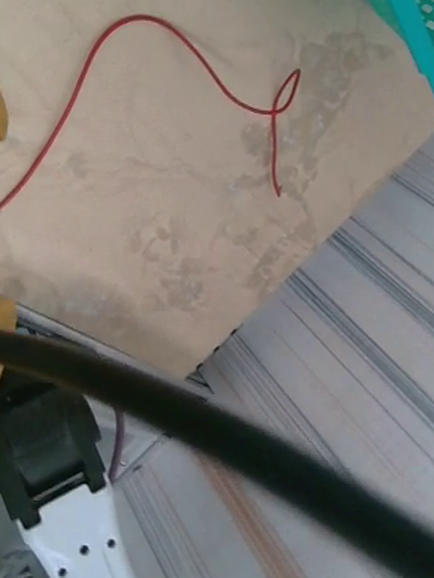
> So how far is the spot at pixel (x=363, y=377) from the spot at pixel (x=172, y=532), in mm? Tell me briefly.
Around 290 millimetres.
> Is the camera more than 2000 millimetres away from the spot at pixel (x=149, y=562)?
no
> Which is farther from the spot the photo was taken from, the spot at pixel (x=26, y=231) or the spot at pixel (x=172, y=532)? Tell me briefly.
The spot at pixel (x=172, y=532) is farther.
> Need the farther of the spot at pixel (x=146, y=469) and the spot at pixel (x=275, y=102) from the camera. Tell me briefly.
I'd go with the spot at pixel (x=146, y=469).
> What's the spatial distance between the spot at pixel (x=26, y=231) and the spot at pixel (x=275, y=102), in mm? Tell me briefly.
They're about 234 millimetres apart.
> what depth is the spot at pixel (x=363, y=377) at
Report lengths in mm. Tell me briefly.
Somewhere near 674 millimetres.
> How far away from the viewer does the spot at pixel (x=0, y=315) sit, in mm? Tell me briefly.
I'd say 85 millimetres.
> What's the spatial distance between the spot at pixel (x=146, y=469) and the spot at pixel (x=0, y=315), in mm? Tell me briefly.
Estimated: 719 millimetres.
